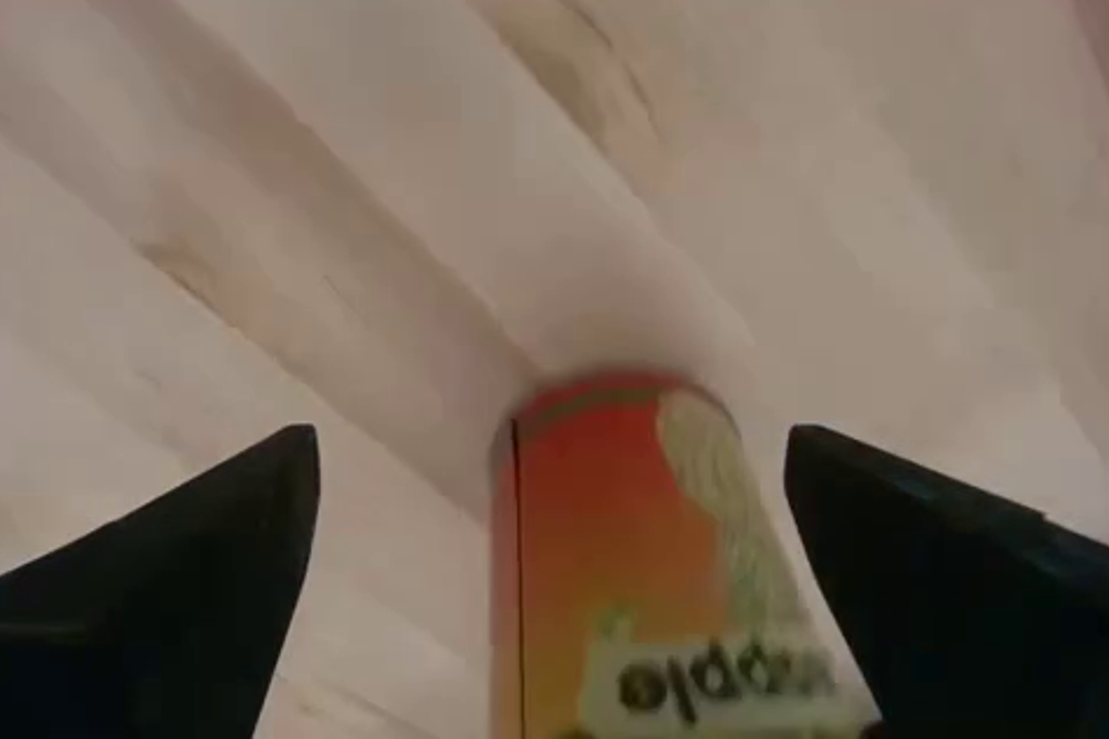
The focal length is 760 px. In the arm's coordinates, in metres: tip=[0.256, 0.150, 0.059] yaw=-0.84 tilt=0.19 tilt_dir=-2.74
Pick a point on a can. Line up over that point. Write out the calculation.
Can: at (656, 646)
Where the gripper would land: (560, 253)
Gap right in the picture ≈ 0.016 m
Gap up in the picture ≈ -0.036 m
Picture right, in the arm's axes = (cos(yaw), sin(yaw)) = (cos(-0.84), sin(-0.84)) = (0.667, -0.745)
Picture up, in the arm's axes = (-sin(yaw), cos(yaw)) = (0.745, 0.667)
Move = gap right × picture right + gap up × picture up = 0.016 × (0.667, -0.745) + (-0.036) × (0.745, 0.667) = (-0.016, -0.036) m
Target = tip + move = (0.256, 0.150) + (-0.016, -0.036) = (0.240, 0.114) m
Length of the move = √((-0.016)² + (-0.036)²) = 0.039 m
Lined up already (within 0.02 m)? 0.039 ≥ 0.02, so no
